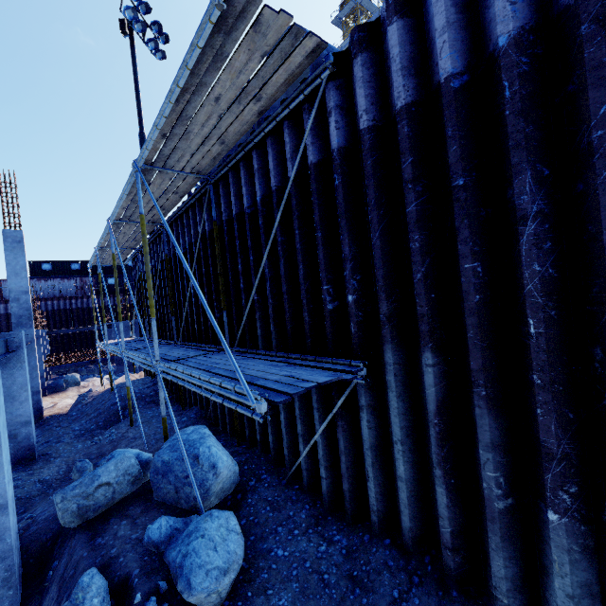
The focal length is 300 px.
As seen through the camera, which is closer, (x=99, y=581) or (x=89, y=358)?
(x=99, y=581)

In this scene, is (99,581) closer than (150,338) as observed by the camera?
Yes

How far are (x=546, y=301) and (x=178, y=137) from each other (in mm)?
5765

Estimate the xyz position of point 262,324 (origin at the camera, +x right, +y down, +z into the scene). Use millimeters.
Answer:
(-792, 419, 5965)

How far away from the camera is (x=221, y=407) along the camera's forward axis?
792 centimetres

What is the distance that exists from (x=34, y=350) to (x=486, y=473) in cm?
1548

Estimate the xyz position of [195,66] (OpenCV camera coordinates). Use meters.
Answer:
(-1.34, -2.94, 3.77)

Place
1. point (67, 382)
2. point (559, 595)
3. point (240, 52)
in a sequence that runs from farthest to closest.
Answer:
point (67, 382) > point (240, 52) > point (559, 595)

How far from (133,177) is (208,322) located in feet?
12.1

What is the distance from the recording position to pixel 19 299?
11.9m

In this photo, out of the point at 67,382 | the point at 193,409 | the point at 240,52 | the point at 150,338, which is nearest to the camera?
the point at 240,52

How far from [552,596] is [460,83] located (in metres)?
4.65

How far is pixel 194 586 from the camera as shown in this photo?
337 cm

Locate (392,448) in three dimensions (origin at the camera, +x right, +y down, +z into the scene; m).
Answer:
(1.14, 1.85, 3.86)

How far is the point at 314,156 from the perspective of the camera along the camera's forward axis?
14.5 ft

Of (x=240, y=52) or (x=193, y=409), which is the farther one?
(x=193, y=409)

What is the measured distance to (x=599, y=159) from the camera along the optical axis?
215cm

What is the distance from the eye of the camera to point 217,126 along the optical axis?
5062 mm

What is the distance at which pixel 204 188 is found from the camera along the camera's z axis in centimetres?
716

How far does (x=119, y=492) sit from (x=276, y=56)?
7088 millimetres

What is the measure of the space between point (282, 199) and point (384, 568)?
5.34m

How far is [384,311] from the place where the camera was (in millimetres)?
3668

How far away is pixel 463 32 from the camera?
2.84 meters
